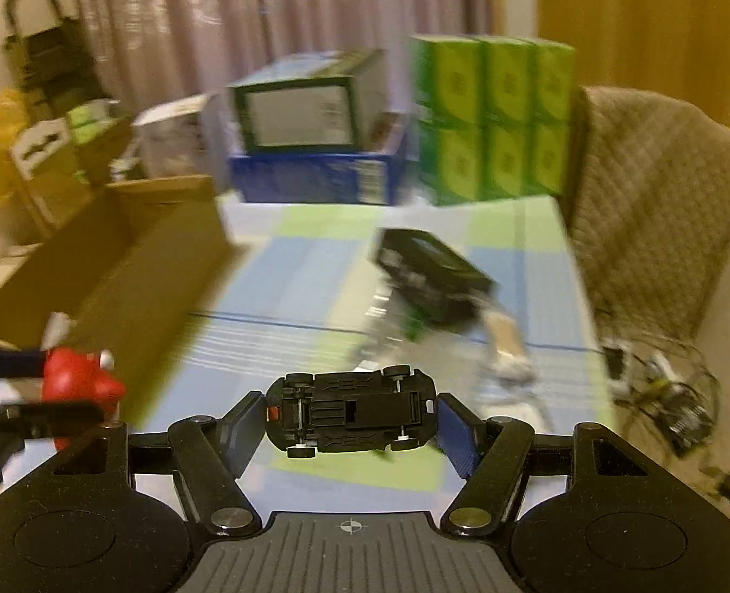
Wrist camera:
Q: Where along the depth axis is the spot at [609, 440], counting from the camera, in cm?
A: approx. 7.4 centimetres
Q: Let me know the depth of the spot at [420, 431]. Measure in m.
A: approx. 0.132 metres
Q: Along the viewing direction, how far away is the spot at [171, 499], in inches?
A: approx. 10.9 inches
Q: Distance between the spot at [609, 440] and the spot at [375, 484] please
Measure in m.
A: approx. 0.275 metres
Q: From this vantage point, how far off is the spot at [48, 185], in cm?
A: approx. 106.5 centimetres
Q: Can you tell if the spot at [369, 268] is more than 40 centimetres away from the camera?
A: yep
